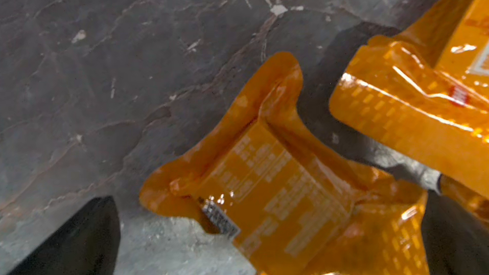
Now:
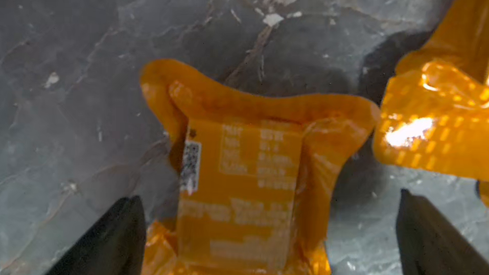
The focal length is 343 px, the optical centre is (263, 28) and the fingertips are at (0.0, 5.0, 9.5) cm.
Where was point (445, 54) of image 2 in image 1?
[410, 42]
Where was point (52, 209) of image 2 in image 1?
[55, 158]
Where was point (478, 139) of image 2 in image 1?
[416, 125]
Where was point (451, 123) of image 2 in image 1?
[399, 104]
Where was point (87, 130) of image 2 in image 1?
[101, 85]
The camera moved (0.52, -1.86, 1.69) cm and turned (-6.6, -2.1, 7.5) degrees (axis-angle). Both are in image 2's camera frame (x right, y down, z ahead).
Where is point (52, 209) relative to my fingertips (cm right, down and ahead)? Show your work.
Match in image 1: (55, 158)
Lens distortion: small
With the camera's turn undone = (55, 158) rotated by (6.6, 2.1, -7.5) degrees = (94, 136)
Shift in y = 136 - 209 = -73 px
Pixels from centre = 136 - 28 = 108 px
Depth = (focal length * move down - pixels from centre * move ahead) / shift = (343 * (-1.86) - 108 * 1.69) / (-73) = (-637.98 - 182.52) / (-73) = -820.5 / (-73) = 11.2 cm
Right of the camera: about -6.9 cm
Down from the camera: about 5.6 cm
Offset = (right, down, depth) - fingertips = (-6.9, 5.6, 11.2) - (0.0, 5.0, 9.5) = (-6.9, 0.6, 1.7) cm
Is that point where the fingertips would close? no
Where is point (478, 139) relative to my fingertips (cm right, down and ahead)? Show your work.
Match in image 1: (416, 125)
Lens distortion: small
With the camera's turn undone = (416, 125) rotated by (6.6, 2.1, -7.5) degrees = (437, 64)
Shift in y = 64 - 139 = -75 px
Pixels from centre = 64 - 28 = 36 px
Depth = (focal length * move down - pixels from centre * move ahead) / shift = (343 * (-1.86) - 36 * 1.69) / (-75) = (-637.98 - 60.84) / (-75) = -698.82 / (-75) = 9.3 cm
Right of the camera: about 5.8 cm
Down from the camera: about 2.8 cm
Offset = (right, down, depth) - fingertips = (5.8, 2.8, 9.3) - (0.0, 5.0, 9.5) = (5.8, -2.2, -0.2) cm
Is that point where the fingertips would close? no
